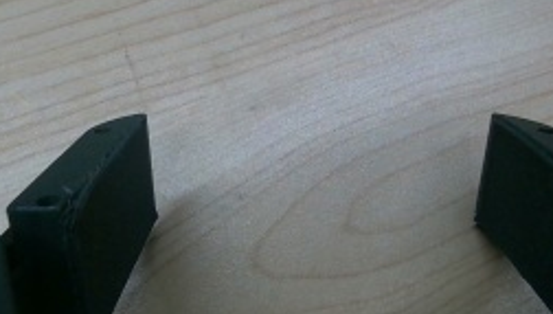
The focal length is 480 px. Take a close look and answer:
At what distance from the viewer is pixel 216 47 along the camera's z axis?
12.6 cm

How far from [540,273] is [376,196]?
38 millimetres

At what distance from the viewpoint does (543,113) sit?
11.3 cm

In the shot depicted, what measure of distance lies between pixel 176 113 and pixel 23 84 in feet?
0.14

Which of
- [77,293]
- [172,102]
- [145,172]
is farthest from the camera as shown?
[172,102]

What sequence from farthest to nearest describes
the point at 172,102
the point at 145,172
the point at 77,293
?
the point at 172,102 > the point at 145,172 > the point at 77,293

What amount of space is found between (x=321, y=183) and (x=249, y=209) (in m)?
0.02

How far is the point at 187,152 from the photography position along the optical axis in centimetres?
11.3

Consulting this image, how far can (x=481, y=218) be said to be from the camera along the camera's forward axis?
0.10m

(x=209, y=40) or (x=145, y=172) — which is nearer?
(x=145, y=172)

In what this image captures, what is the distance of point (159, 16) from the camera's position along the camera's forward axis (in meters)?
0.13

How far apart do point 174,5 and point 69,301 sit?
9.0 cm

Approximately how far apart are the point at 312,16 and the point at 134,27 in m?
0.05

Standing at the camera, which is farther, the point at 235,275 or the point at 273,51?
the point at 273,51

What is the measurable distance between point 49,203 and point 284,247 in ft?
0.17

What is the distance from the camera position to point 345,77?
0.12 meters

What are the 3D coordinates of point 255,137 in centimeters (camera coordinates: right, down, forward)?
(-0.5, -0.5, 11.4)

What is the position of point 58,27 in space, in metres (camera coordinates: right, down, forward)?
(-0.061, -0.036, 0.131)

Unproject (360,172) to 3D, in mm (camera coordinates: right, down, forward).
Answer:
(19, 3, 108)

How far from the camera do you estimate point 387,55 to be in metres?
0.12

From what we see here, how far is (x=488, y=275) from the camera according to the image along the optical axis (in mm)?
98

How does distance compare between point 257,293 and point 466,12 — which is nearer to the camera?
point 257,293

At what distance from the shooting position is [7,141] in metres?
0.12
